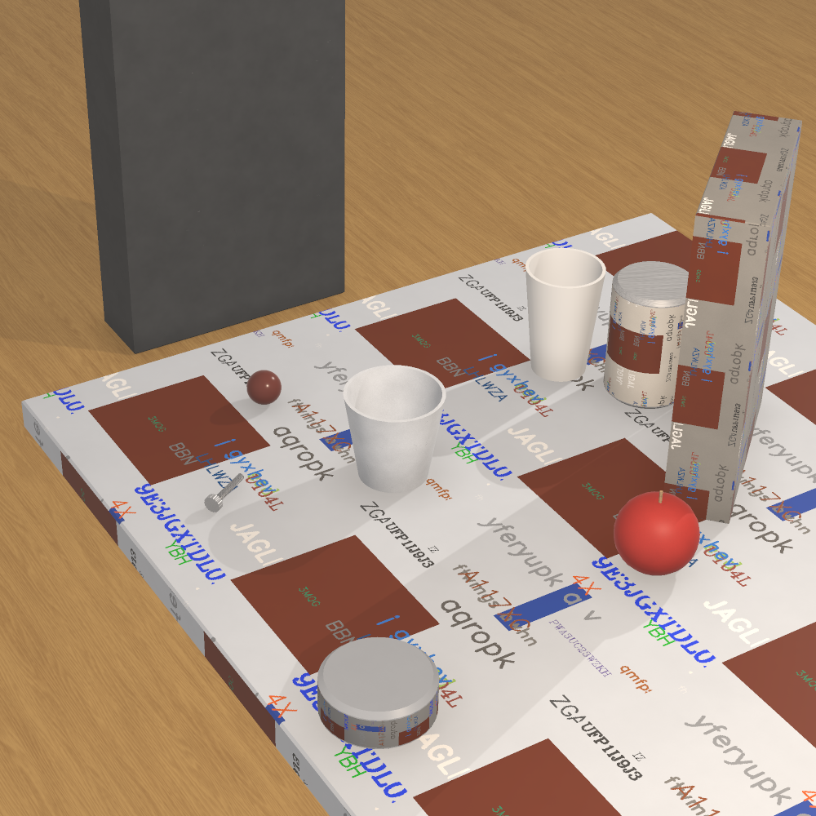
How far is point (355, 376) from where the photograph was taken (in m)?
1.592

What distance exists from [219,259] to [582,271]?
4.949 feet

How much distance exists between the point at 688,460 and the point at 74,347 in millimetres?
1813

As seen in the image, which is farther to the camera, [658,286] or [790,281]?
[790,281]

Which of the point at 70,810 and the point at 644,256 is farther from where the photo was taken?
the point at 70,810

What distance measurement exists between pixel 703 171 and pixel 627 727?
249.5 centimetres

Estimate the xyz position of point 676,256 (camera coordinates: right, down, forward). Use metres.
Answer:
(0.265, -0.149, 1.923)

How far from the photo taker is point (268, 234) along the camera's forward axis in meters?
3.188

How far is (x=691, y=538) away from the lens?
1.483 meters

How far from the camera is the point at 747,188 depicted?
1.461m

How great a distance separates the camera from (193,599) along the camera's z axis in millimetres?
1478

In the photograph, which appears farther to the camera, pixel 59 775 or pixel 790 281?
pixel 790 281

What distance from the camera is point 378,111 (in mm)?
3929

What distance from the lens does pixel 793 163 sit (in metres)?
1.547

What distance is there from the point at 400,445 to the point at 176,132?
1547mm

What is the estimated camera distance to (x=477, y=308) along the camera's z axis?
183.4 centimetres

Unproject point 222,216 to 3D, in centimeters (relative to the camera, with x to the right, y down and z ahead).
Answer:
(-29.6, -30.5, 312.0)
